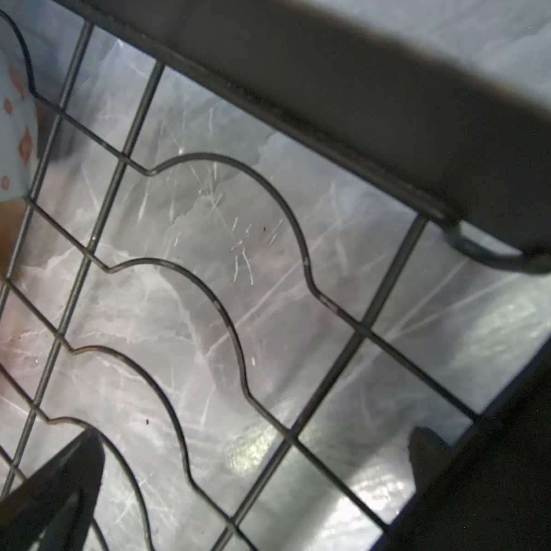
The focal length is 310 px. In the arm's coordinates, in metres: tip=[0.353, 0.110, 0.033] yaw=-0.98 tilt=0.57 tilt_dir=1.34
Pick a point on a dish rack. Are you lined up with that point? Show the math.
Dish rack: at (492, 142)
Spot straight below the gripper: (280, 413)
Offset right in the image ≈ 0.061 m
Offset up in the image ≈ 0.084 m
Image right, in the arm's axes = (cos(yaw), sin(yaw)) = (cos(-0.98), sin(-0.98)) = (0.557, -0.830)
Image up, in the arm's axes = (-sin(yaw), cos(yaw)) = (0.830, 0.557)
Move = offset right * image right + offset up * image up = 0.061 * (0.557, -0.830) + 0.084 * (0.830, 0.557) = (0.104, -0.004) m
New position = tip + move = (0.353, 0.110) + (0.104, -0.004) = (0.457, 0.106) m
Length of the move = sqrt(0.104^2 + (-0.004)^2) = 0.104 m
Lined up (within 0.02 m)? 0.104 >= 0.02, so no
